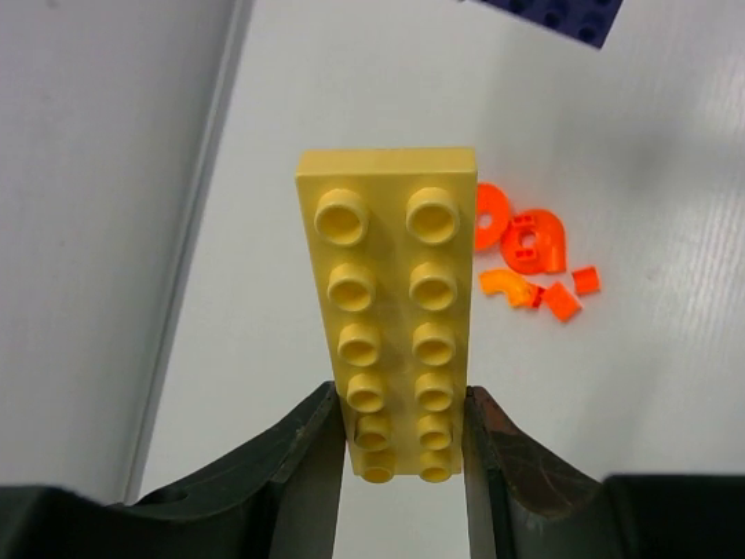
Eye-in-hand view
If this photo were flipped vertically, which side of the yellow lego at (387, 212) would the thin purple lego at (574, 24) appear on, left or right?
right
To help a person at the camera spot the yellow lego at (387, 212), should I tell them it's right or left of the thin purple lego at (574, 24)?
left
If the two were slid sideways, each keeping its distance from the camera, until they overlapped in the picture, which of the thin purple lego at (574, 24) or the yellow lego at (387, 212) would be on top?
the yellow lego
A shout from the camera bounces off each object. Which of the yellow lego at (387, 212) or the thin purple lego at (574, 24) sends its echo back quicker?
the yellow lego
